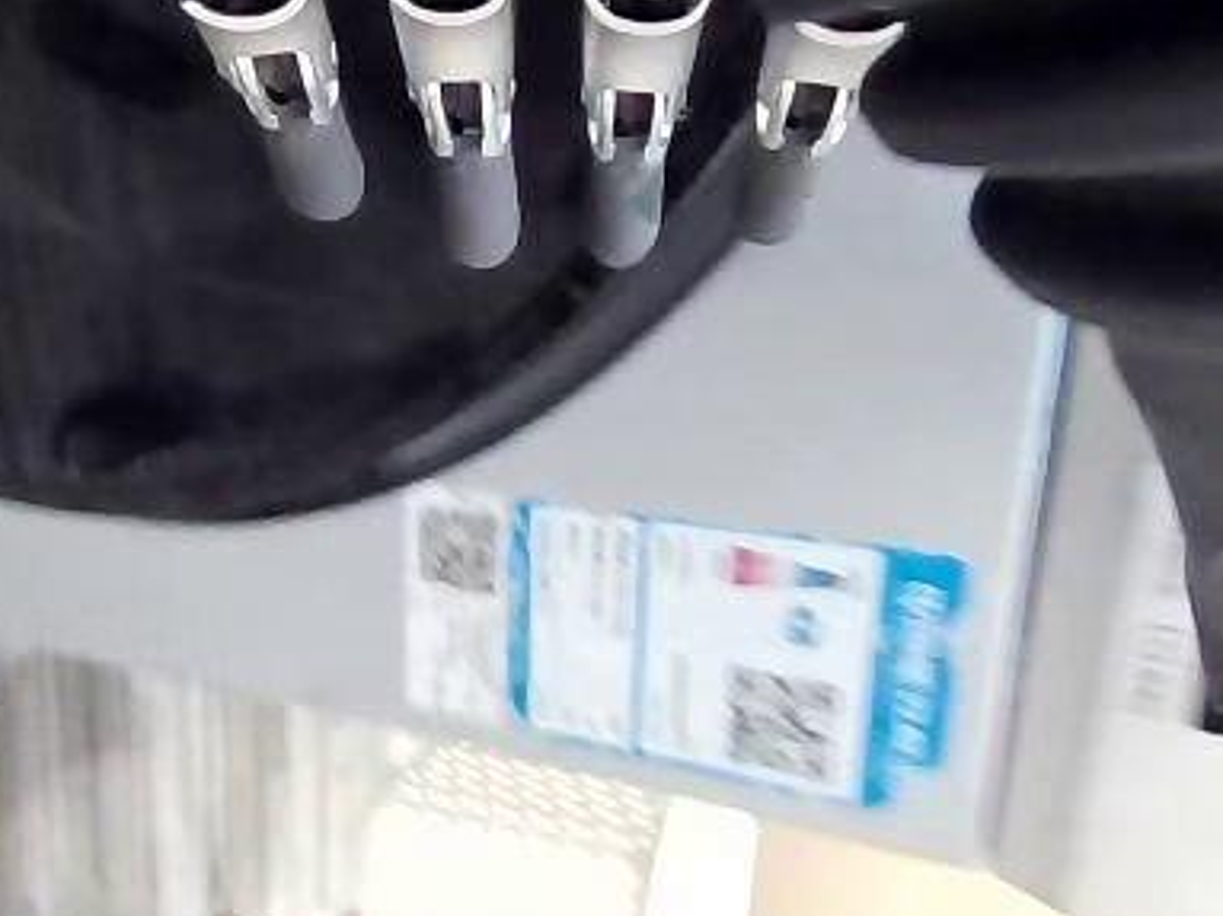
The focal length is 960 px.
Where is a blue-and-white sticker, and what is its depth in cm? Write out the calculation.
Pixel: (723, 652)
Opposite edges: (408, 615), (956, 686)
Apparent span = √((956 − 408)² + (686 − 615)²) = 553 px
Real span ≈ 14.8 cm
Distance = focal length × real span / apparent span = 960 × 14.8 / 553 = 25.7 cm
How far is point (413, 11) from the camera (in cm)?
12.7
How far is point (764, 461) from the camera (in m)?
0.244
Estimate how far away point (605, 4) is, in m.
0.126
